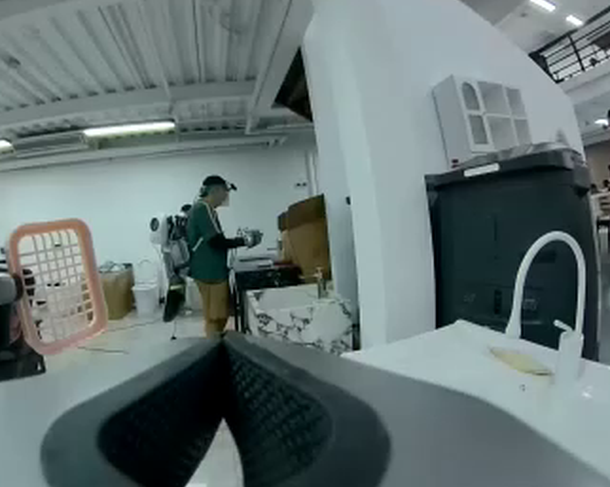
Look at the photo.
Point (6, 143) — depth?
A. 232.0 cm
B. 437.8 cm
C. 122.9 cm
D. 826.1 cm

A

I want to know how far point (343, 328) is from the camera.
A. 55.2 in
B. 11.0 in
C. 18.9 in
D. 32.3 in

A

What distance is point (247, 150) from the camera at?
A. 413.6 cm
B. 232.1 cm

A

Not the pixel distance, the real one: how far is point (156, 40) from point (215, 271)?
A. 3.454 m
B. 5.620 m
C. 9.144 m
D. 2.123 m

D

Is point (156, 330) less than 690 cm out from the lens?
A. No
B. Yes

B

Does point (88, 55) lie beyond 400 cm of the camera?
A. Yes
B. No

B

